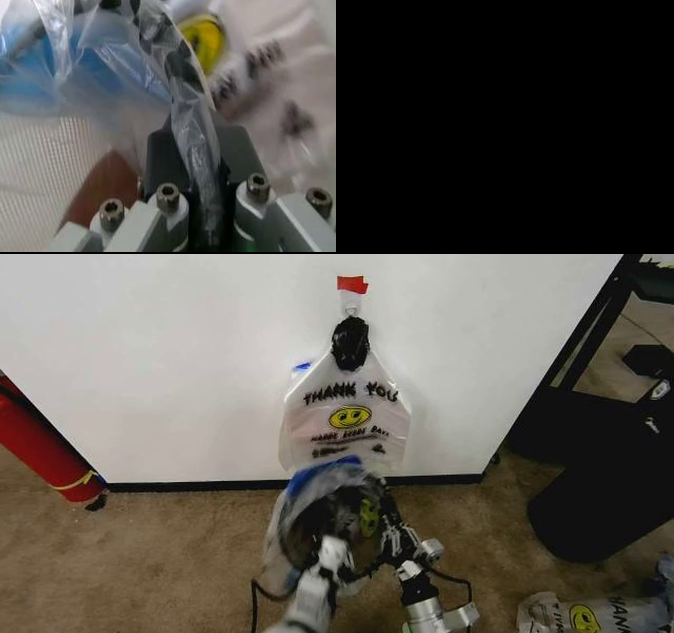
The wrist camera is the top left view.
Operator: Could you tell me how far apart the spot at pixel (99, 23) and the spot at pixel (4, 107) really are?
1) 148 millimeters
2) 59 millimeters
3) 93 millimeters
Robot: 3)
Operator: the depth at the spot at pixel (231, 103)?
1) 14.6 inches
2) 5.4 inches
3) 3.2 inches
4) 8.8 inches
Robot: 1)
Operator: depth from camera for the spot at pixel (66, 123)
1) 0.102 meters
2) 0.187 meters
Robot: 2)
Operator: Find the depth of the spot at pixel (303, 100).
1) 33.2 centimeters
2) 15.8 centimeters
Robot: 1)
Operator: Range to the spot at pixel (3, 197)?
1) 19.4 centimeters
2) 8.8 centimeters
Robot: 1)
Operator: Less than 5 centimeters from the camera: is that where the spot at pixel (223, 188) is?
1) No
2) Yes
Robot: 1)
